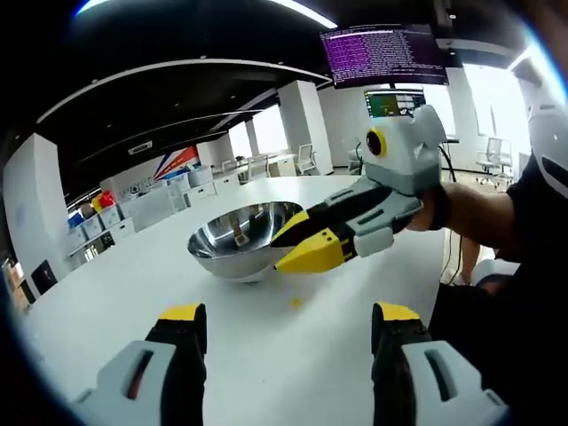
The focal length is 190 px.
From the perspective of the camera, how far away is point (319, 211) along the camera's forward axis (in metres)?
0.188

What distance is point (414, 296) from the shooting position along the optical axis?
7.33 inches

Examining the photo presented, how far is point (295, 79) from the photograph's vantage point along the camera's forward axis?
11.940ft

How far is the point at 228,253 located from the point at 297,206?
14.9 centimetres

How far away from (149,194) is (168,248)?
950mm

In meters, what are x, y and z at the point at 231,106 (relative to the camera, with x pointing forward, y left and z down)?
(4.566, 1.711, -3.150)

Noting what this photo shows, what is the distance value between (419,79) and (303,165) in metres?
3.020

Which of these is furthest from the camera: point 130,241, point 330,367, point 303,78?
point 303,78

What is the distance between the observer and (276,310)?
0.758 ft

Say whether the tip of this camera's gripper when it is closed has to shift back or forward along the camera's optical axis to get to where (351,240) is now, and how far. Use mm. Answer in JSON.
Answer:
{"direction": "forward", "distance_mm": 21}

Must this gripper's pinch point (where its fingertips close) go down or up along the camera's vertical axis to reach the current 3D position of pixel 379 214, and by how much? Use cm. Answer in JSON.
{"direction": "up", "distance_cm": 5.2}

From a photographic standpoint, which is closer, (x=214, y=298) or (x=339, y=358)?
(x=339, y=358)

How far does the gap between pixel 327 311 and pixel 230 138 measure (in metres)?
6.735

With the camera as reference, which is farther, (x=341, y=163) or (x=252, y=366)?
(x=341, y=163)

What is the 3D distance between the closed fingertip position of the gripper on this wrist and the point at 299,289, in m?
0.149

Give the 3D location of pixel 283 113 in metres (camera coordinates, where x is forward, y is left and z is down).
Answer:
(4.223, 0.173, -2.590)

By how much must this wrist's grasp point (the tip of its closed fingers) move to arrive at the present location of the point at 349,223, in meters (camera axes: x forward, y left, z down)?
(0.030, -0.052, -0.044)

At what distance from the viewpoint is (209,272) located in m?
0.348

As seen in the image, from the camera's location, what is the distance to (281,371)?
5.62 inches

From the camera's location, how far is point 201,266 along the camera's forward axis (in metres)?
0.376

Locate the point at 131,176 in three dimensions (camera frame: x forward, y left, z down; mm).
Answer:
(5586, 6605, -1660)

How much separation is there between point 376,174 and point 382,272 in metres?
0.156

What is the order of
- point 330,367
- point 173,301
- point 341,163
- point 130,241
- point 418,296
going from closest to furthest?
point 330,367
point 418,296
point 173,301
point 130,241
point 341,163

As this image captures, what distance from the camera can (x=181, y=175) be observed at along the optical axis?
6.787ft

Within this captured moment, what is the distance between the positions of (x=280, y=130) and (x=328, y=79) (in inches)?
80.11

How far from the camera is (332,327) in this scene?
18.6cm
